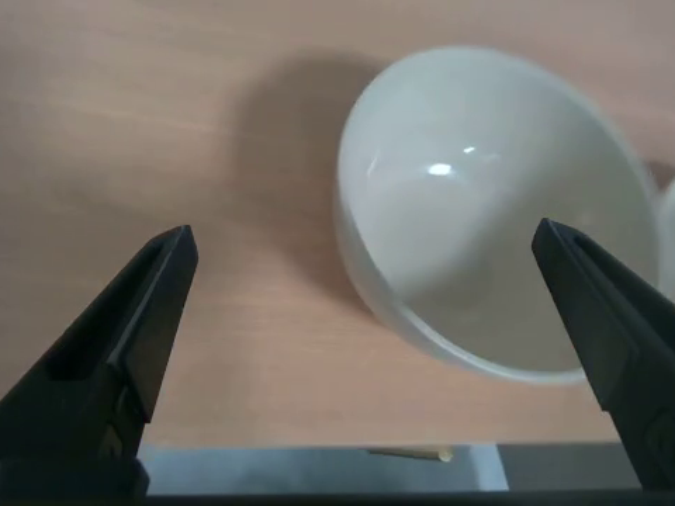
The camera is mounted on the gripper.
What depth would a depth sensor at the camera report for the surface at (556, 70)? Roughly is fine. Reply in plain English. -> The camera sees the surface at (556, 70) at a depth of 32 cm.
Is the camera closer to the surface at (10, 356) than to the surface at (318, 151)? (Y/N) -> Y.
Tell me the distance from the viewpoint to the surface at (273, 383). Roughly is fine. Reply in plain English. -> The surface at (273, 383) has a depth from the camera of 17 cm.
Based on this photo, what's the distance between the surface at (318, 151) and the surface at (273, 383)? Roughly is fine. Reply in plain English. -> Straight-line distance, the surface at (318, 151) to the surface at (273, 383): 11 cm.
